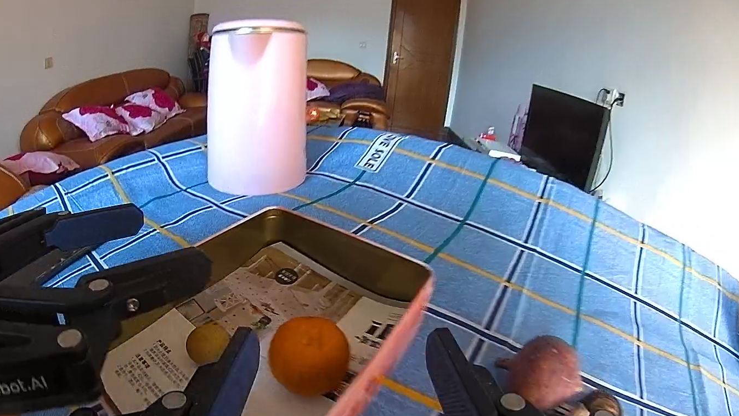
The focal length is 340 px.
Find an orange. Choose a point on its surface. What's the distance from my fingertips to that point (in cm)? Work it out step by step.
Where the fingertips would meet: at (344, 339), depth ≈ 12.9 cm
Orange: at (308, 349), depth ≈ 17.1 cm
Ahead = object depth − fingertip depth = 17.1 − 12.9 = 4.2 cm
Right of the fingertips ≈ -1.9 cm
Down from the fingertips ≈ 1.8 cm
Distance = √(ahead² + right² + down²) = √(4.2² + (-1.9)² + 1.8²) = 4.9 cm
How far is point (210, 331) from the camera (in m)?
0.191
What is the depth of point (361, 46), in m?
3.669
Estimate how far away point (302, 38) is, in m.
0.350
